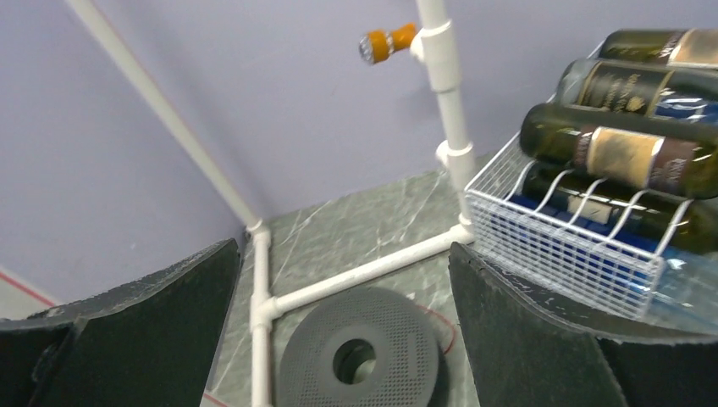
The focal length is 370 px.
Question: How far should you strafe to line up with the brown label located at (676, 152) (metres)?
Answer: From here, 0.313 m right.

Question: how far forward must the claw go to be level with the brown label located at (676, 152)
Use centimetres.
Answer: 18.3 cm ahead.

